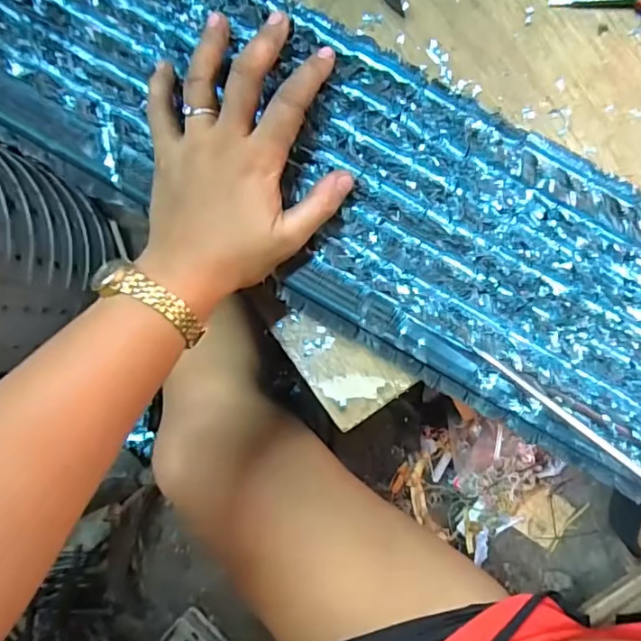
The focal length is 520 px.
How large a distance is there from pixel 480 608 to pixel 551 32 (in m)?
0.450

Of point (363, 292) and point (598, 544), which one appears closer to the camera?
point (363, 292)

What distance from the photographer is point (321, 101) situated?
32.5cm

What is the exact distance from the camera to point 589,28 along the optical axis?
315mm

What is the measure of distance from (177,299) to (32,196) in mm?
424

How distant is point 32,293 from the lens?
62.5 centimetres

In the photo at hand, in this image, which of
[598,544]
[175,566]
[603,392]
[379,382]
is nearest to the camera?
[603,392]

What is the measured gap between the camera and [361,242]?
0.334 m

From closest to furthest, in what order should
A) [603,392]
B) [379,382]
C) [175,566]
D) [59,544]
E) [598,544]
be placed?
[59,544]
[603,392]
[379,382]
[598,544]
[175,566]

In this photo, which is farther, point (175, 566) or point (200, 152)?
point (175, 566)

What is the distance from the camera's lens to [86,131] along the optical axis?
36.5 cm

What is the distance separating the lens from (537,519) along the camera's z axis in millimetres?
622

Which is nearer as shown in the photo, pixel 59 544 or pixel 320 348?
pixel 59 544

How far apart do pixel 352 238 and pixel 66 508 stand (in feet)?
0.675

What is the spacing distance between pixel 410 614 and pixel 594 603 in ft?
0.675

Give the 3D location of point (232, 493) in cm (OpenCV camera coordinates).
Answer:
(-6.4, 14.1, 44.4)

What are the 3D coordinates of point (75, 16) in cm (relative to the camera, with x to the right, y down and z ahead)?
(-14.6, -19.1, 36.1)

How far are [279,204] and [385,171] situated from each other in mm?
69

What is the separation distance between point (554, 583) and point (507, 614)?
0.271 meters

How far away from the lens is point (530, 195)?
299mm

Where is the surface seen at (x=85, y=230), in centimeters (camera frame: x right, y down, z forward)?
(-27.4, -11.1, 70.5)

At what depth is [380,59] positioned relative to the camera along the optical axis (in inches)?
12.23

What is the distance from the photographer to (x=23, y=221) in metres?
0.617
